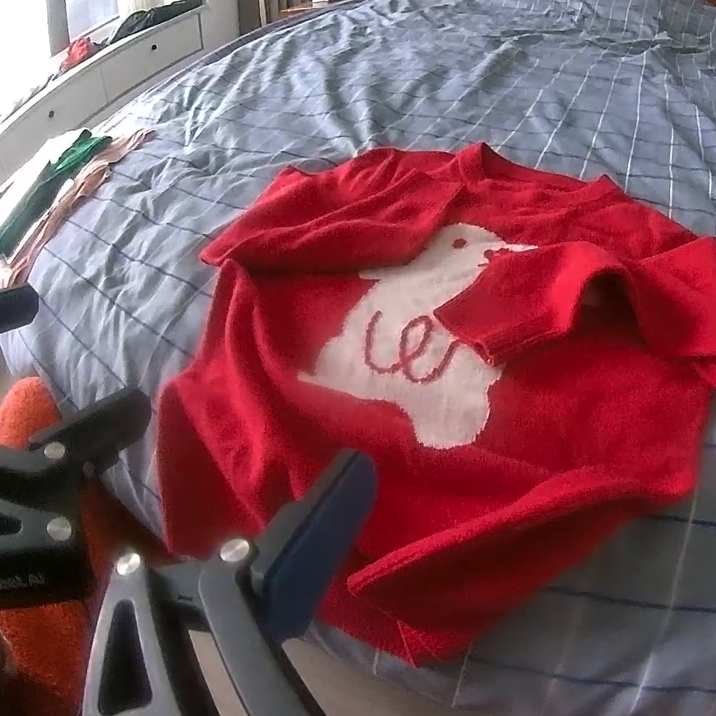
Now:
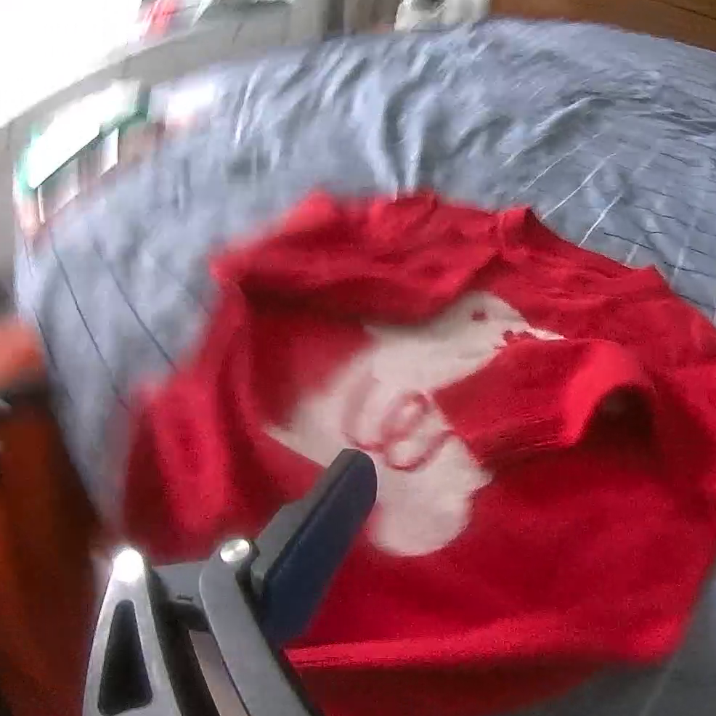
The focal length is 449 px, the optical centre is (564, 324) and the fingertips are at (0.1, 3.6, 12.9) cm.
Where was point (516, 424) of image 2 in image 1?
[513, 325]
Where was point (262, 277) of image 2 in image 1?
[251, 250]
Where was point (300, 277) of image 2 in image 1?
[288, 242]
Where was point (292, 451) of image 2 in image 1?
[323, 388]
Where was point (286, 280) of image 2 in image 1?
[275, 248]
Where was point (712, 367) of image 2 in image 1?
[674, 252]
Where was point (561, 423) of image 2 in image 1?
[552, 317]
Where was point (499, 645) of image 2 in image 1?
[544, 506]
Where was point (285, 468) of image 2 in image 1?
[319, 405]
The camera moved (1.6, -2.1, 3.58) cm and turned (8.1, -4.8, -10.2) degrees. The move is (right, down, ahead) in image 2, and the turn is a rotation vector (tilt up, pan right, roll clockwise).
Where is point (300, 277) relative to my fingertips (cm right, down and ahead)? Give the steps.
Match in image 1: (288, 242)
Lens distortion: too large to triangulate
Estimated depth ≈ 27.6 cm
Right of the camera ≈ -18.6 cm
Down from the camera ≈ -3.3 cm
Offset = (right, down, depth) - fingertips = (-18.6, -3.3, 27.6) - (0.1, 3.6, 12.9) = (-18.7, -6.9, 14.7) cm
Between the fingers? no
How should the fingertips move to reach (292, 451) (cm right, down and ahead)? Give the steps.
Match in image 1: (323, 388)
Lens distortion: too large to triangulate
Estimated depth ≈ 19.1 cm
Right of the camera ≈ -13.8 cm
Down from the camera ≈ 6.4 cm
Offset = (right, down, depth) - fingertips = (-13.8, 6.4, 19.1) - (0.1, 3.6, 12.9) = (-13.9, 2.8, 6.2) cm
Between the fingers? no
